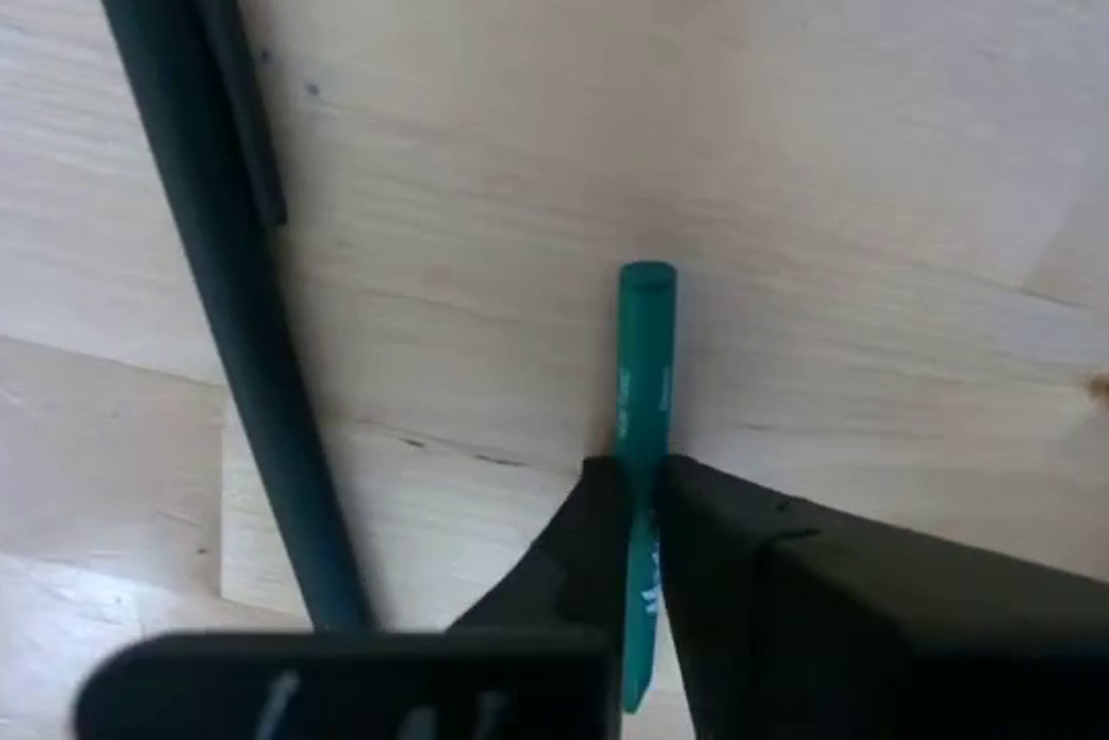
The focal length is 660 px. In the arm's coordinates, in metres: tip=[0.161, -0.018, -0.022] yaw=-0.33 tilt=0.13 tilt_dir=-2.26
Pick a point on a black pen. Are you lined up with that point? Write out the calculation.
Black pen: pixel (235, 309)
Spot straight below the gripper: (648, 477)
Error right in the image: about -0.058 m
Error up in the image: about 0.032 m
Image right, in the arm's axes = (cos(yaw), sin(yaw)) = (cos(-0.33), sin(-0.33)) = (0.946, -0.324)
Image up, in the arm's axes = (-sin(yaw), cos(yaw)) = (0.324, 0.946)
Move = error right * image right + error up * image up = -0.058 * (0.946, -0.324) + 0.032 * (0.324, 0.946) = (-0.044, 0.049) m
Goal = tip + move = (0.161, -0.018) + (-0.044, 0.049) = (0.117, 0.031) m
Distance to move = sqrt((-0.044)^2 + 0.049^2) = 0.066 m
Lined up (within 0.02 m)? 0.066 >= 0.02, so no
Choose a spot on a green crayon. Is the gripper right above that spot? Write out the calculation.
Green crayon: pixel (643, 352)
Spot straight below the gripper: (648, 477)
Error right in the image: about -0.002 m
Error up in the image: about 0.026 m
Image right, in the arm's axes = (cos(yaw), sin(yaw)) = (cos(-0.33), sin(-0.33)) = (0.946, -0.324)
Image up, in the arm's axes = (-sin(yaw), cos(yaw)) = (0.324, 0.946)
Move = error right * image right + error up * image up = -0.002 * (0.946, -0.324) + 0.026 * (0.324, 0.946) = (0.007, 0.025) m
Goal = tip + move = (0.161, -0.018) + (0.007, 0.025) = (0.168, 0.007) m
Distance to move = sqrt(0.007^2 + 0.025^2) = 0.026 m
Lined up (within 0.02 m)? 0.026 >= 0.02, so no
